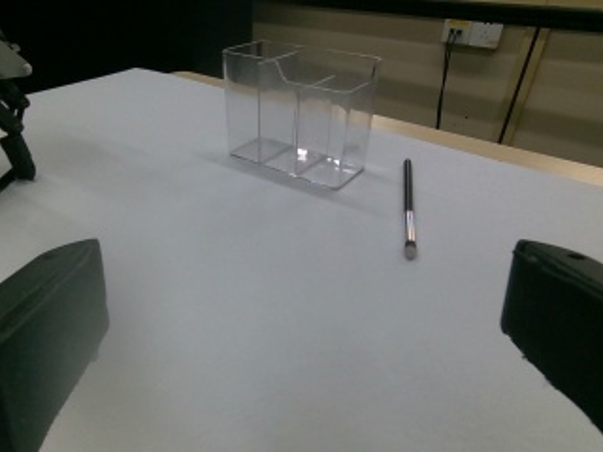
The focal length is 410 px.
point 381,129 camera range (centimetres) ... 54.3
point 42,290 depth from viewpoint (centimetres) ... 6.2
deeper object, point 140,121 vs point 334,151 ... point 140,121
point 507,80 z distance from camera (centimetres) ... 134.8
